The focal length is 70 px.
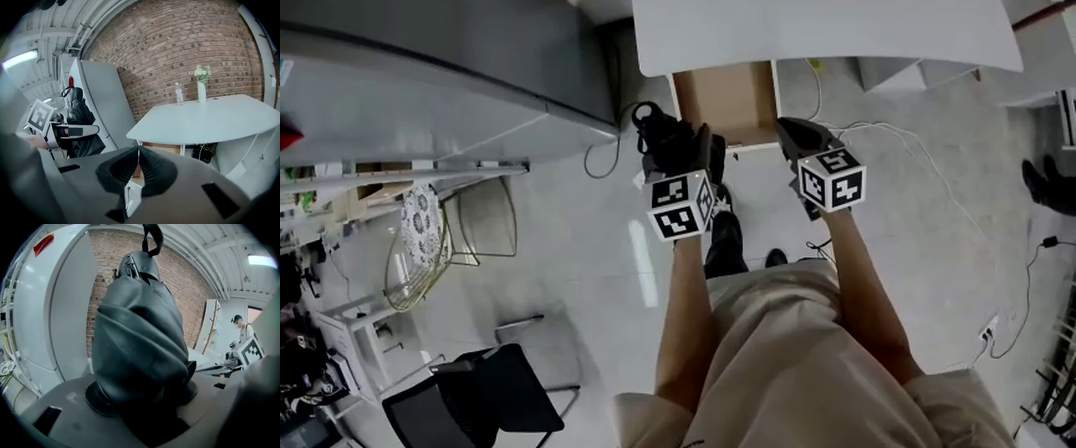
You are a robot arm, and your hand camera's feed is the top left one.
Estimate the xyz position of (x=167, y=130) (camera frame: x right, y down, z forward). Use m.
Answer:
(0.147, 0.094, 0.332)

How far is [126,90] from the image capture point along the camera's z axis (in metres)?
0.948

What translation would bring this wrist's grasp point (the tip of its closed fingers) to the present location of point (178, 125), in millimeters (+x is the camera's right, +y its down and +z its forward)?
(223, 16, 231)

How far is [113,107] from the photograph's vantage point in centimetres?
71.9

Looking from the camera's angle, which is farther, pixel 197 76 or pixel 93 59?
pixel 93 59

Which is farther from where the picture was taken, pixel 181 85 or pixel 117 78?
pixel 117 78

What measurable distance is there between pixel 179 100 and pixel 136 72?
0.622 metres

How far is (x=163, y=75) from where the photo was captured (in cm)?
65.6

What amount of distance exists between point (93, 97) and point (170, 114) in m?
0.674

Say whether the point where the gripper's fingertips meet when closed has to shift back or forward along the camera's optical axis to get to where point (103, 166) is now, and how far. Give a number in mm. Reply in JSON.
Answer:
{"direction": "back", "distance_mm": 64}

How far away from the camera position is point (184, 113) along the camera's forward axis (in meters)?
0.427

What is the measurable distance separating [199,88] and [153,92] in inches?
19.62

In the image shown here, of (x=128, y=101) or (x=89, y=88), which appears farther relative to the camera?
(x=128, y=101)

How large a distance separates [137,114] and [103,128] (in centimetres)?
57.8

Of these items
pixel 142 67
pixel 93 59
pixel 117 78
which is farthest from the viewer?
pixel 93 59

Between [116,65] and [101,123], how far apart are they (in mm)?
867

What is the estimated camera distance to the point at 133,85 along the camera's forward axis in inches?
34.02

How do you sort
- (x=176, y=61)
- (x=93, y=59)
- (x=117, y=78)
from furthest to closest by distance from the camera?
1. (x=93, y=59)
2. (x=117, y=78)
3. (x=176, y=61)

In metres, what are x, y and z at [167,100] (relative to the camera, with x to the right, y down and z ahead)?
(0.325, -0.146, 0.752)

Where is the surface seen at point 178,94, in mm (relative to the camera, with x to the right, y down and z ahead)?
(358, -164, 546)

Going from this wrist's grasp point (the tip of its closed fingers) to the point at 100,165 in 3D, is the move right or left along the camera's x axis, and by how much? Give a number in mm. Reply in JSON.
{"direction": "left", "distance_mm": 26}

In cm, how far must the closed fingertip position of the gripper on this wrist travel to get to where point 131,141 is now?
86.8

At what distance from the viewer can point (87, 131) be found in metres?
0.132

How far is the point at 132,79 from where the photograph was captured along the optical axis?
83.6cm

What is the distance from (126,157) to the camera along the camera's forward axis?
0.069 meters

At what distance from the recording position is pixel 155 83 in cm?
73.2

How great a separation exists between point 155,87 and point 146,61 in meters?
0.330
